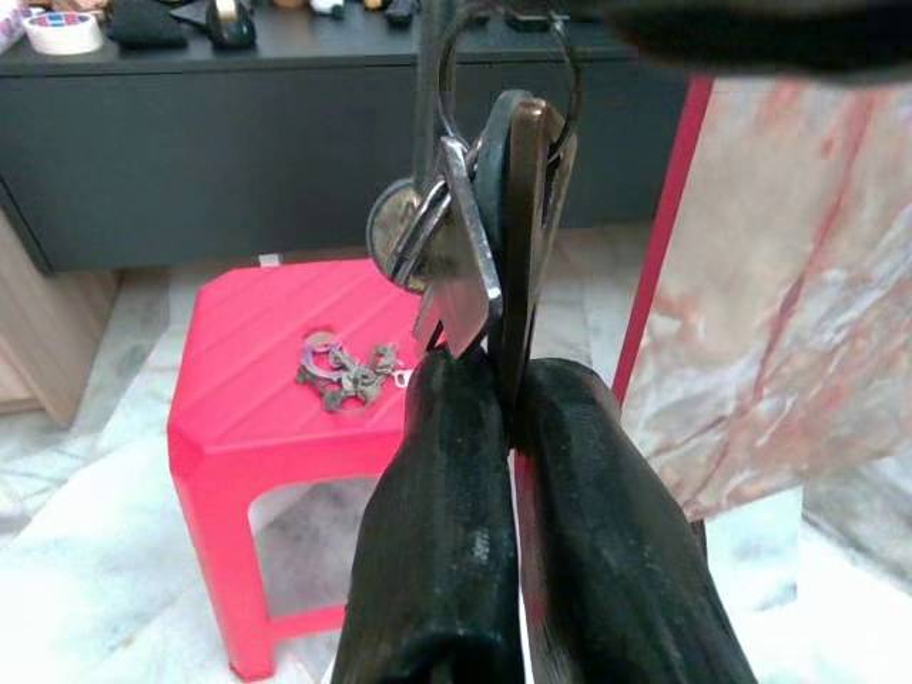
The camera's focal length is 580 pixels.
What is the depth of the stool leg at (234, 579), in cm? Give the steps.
True size ~ 5.3 cm
Edges: (207, 586), (259, 573)
Size in pixels = sqrt((259 - 207)**2 + (586 - 573)**2) = 54 px
Distance from the camera = focal length * true size / size in pixels = 580 * 5.3 / 54 = 56.9 cm
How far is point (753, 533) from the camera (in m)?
0.982
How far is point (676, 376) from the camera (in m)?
0.500
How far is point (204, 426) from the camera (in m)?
0.517
